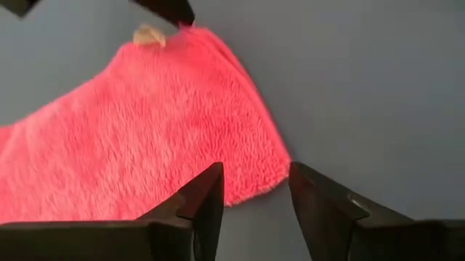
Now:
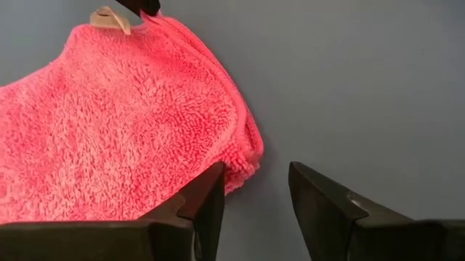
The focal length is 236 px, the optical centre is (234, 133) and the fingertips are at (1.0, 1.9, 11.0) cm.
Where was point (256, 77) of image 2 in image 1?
[277, 84]
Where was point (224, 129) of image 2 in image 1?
[246, 131]
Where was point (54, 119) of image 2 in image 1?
[100, 124]
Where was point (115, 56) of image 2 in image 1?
[154, 67]
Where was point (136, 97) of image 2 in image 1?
[171, 103]
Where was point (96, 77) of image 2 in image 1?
[137, 87]
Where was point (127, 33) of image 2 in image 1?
[163, 45]
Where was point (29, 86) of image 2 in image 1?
[80, 96]
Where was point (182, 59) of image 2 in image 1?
[211, 67]
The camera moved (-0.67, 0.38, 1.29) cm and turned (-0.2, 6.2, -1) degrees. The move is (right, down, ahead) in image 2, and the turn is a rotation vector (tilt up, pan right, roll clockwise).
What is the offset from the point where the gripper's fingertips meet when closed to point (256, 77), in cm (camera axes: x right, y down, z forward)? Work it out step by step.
In image 1: (277, 84)
Lens distortion: small
With the camera's turn undone = (277, 84) rotated by (0.2, -6.2, 1) degrees = (252, 84)
Parallax in y = 84 - 77 = 7 px, too small to triangulate
Depth ≈ 14.4 cm
Right of the camera = (x - centre x) × depth / focal length = (256 - 234) × 14.4 / 236 = 1.3 cm
Down from the camera = (y - centre y) × depth / focal length = (77 - 133) × 14.4 / 236 = -3.4 cm
Offset = (right, down, depth) - fingertips = (1.3, -3.4, 14.4) - (1.0, 1.9, 11.0) = (0.3, -5.3, 3.4) cm
If I closed now, would that point be between the fingertips? no
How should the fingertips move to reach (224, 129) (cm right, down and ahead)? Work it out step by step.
In image 1: (246, 131)
Lens distortion: small
With the camera's turn undone = (246, 131) rotated by (0.2, -6.2, 1) degrees = (220, 130)
Parallax in x = 220 - 224 = -4 px, too small to triangulate
Depth ≈ 13.0 cm
Right of the camera = (x - centre x) × depth / focal length = (224 - 234) × 13.0 / 236 = -0.6 cm
Down from the camera = (y - centre y) × depth / focal length = (129 - 133) × 13.0 / 236 = -0.2 cm
Offset = (right, down, depth) - fingertips = (-0.6, -0.2, 13.0) - (1.0, 1.9, 11.0) = (-1.6, -2.1, 2.0) cm
If I closed now, would that point be between the fingertips? no
